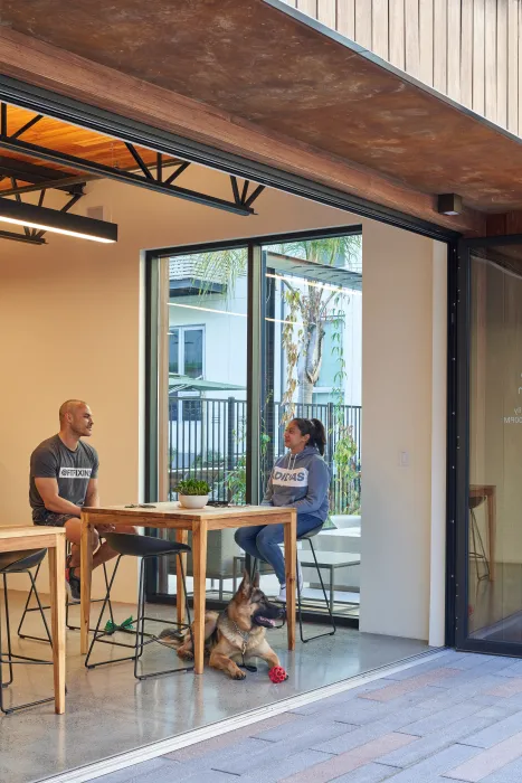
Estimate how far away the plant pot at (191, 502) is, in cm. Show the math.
Endpoints: (178, 499), (208, 500)
Real size ≈ 18.6 cm
Size in pixels = √((208 - 178)² + (500 - 499)²) = 30 px
Focal length ≈ 1070 px
Distance = focal length · real size / size in pixels = 1070 · 18.6 / 30 = 663.4 cm
